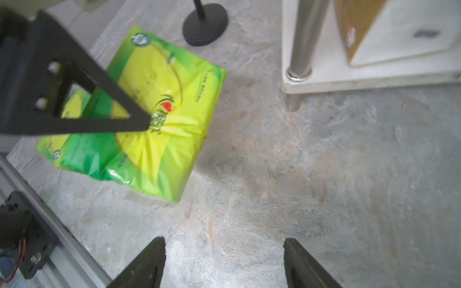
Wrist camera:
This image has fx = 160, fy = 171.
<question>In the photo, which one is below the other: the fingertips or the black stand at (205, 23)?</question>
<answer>The fingertips appear below the black stand at (205, 23) in the photo.</answer>
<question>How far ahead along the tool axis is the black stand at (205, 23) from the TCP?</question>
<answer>40 cm or so.</answer>
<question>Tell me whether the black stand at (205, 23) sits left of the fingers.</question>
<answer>yes</answer>
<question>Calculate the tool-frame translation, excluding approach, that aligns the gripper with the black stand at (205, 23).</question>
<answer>It's 5 cm to the left and 17 cm up.</answer>
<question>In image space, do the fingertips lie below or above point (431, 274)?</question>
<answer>In the picture, the fingertips are above point (431, 274).</answer>
